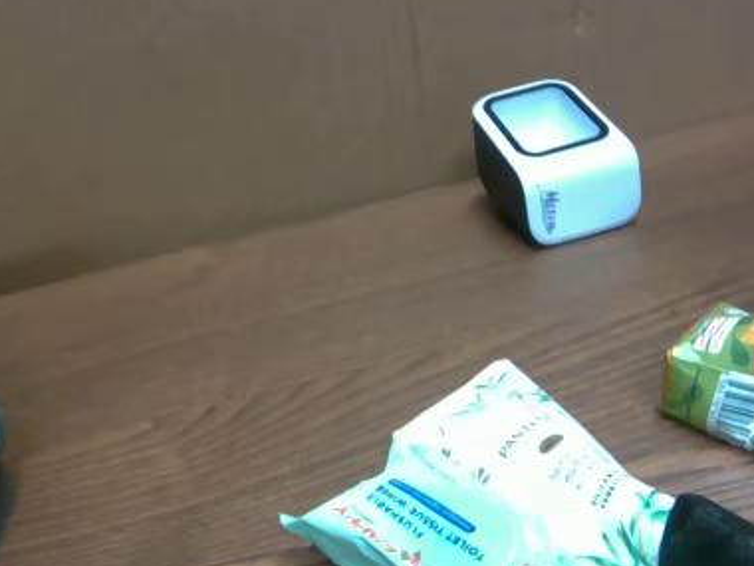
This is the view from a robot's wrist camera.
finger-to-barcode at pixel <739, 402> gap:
10 in.
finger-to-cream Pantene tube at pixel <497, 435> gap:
8 in.
